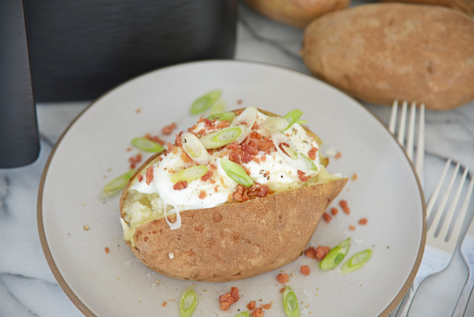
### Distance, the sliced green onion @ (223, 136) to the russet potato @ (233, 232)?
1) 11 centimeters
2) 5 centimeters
2

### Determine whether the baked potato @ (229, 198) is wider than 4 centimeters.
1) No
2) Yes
2

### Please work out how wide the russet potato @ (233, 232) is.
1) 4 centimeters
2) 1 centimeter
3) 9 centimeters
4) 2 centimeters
3

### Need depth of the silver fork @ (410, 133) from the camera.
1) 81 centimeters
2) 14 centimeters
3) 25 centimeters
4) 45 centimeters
4

